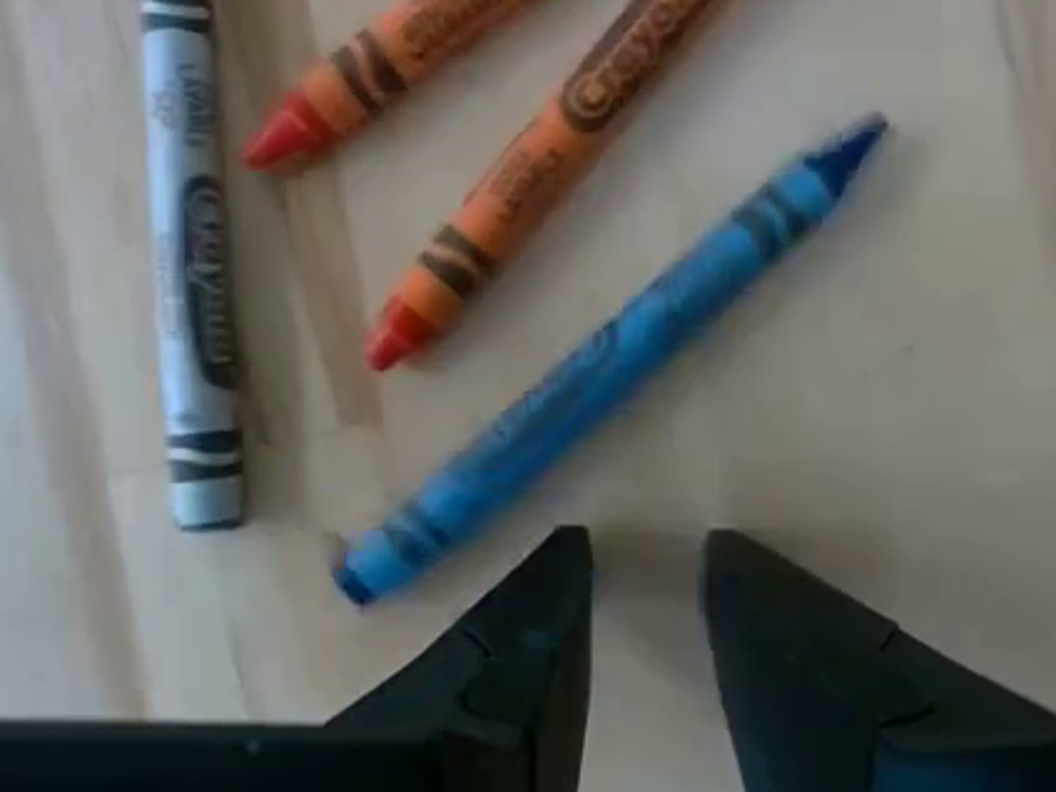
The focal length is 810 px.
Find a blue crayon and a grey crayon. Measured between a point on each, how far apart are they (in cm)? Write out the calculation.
Blue crayon: at (596, 379), depth ≈ 10.5 cm
Grey crayon: at (202, 317), depth ≈ 10.9 cm
Gap in the image plane ≈ 5.4 cm
Depth gap = 10.9 − 10.5 = 0.4 cm
Distance = √(gap in the image plane² + depth gap²) = √(5.4² + 0.4²) = 5.4 cm
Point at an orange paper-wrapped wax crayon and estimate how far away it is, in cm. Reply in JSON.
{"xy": [551, 155], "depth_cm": 10.4}
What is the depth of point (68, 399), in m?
0.118
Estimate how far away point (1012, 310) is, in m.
0.105
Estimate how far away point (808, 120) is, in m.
0.107
